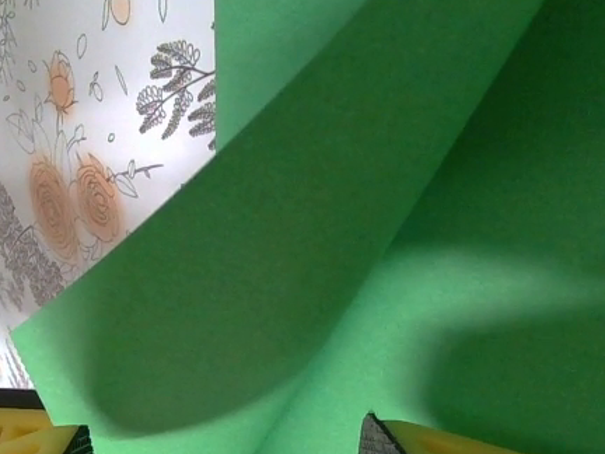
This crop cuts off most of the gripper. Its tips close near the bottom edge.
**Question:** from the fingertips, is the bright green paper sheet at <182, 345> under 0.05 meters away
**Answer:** Yes.

